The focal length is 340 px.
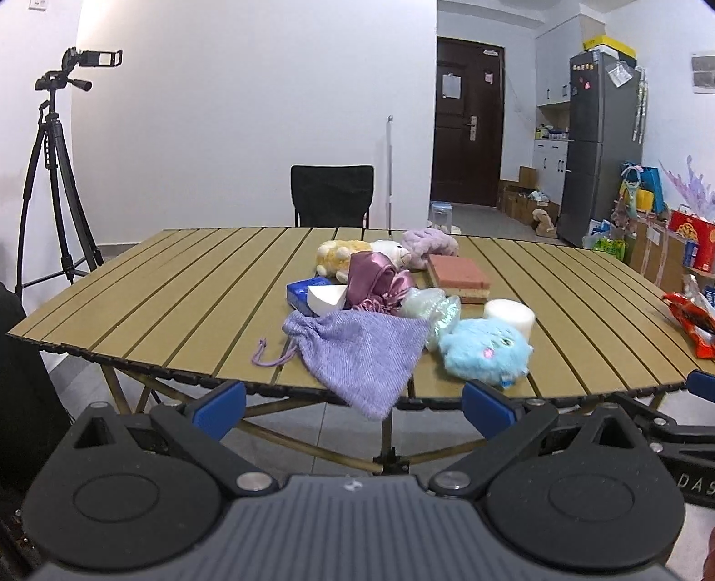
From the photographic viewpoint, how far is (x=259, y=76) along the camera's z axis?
1575mm

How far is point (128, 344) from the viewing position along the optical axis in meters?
0.317

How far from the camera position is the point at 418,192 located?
184.0 cm

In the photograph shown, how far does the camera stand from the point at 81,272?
64.8cm

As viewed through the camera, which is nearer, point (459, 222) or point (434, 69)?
point (434, 69)

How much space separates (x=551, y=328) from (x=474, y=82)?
414.1 centimetres

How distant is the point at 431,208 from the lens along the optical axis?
1.959 meters

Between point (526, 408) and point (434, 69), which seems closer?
point (526, 408)

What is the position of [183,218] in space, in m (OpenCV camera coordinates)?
(-1.100, -0.464, 1.919)

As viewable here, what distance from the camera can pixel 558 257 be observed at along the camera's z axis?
0.643 metres

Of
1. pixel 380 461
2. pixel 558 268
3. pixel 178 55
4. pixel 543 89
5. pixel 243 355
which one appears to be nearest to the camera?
pixel 243 355

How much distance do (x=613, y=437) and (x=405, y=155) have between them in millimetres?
1873

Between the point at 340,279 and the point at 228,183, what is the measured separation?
1675 mm

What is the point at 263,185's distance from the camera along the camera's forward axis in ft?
6.031

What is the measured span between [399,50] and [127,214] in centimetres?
201.2

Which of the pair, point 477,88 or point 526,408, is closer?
point 526,408

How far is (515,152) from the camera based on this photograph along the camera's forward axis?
369.6 cm

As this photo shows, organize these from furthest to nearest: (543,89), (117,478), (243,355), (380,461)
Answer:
(543,89) → (380,461) → (243,355) → (117,478)

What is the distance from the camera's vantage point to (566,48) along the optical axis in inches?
93.93

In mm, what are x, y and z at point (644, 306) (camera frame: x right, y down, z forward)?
(498, 23, 431)

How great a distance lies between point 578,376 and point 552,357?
0.040 metres

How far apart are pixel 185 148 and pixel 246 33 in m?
0.788

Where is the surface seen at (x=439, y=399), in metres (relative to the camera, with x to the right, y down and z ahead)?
(0.068, 0.091, 0.266)
